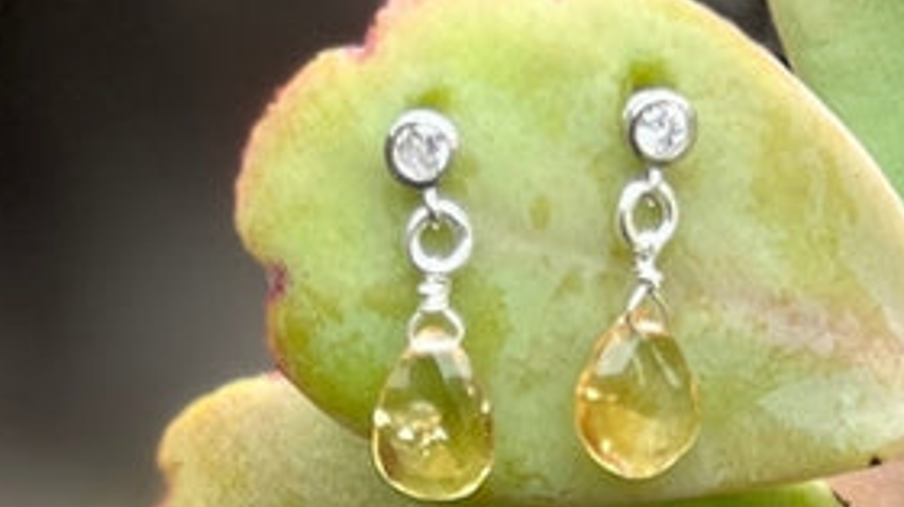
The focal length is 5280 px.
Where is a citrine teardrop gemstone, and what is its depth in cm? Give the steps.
Position in the image: (637, 395)
Endpoints: (634, 476), (644, 292)
Size in pixels = sqrt((644 - 634)^2 + (476 - 292)^2) = 184 px
Real size ≈ 1.0 cm
Depth = focal length * real size / size in pixels = 5280 * 1.0 / 184 = 28.7 cm
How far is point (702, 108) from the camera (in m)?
0.301
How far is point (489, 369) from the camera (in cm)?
29.8
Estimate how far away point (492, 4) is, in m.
0.297
